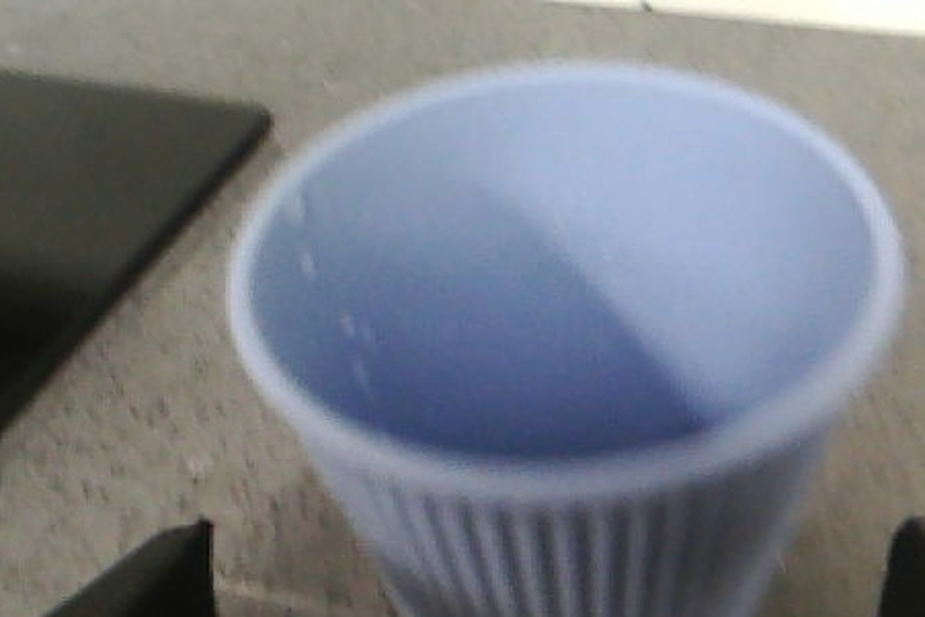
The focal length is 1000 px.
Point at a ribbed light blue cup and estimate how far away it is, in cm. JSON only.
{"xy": [565, 312], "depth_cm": 17.3}
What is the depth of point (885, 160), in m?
0.306
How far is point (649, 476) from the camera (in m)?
0.099
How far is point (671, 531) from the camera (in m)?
0.107
